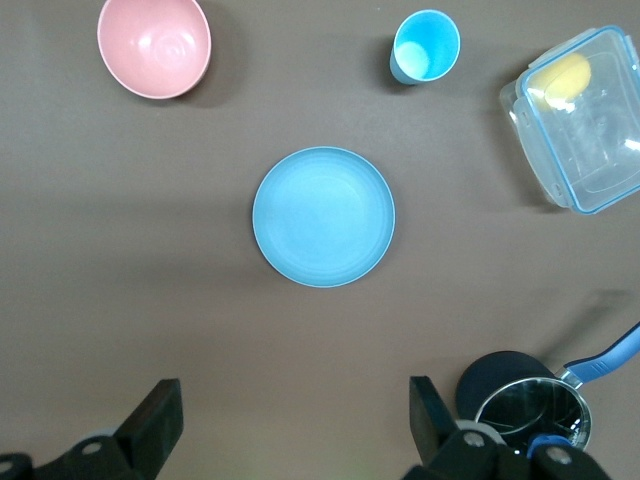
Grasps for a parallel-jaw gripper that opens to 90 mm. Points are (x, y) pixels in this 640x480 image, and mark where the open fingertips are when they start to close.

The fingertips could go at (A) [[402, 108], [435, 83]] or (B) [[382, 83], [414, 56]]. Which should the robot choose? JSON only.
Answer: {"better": "B", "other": "blocked"}

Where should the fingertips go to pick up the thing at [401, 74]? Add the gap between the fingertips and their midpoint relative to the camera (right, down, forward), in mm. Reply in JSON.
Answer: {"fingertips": [[395, 83], [408, 66]], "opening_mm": 27, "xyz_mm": [102, -213, 494]}

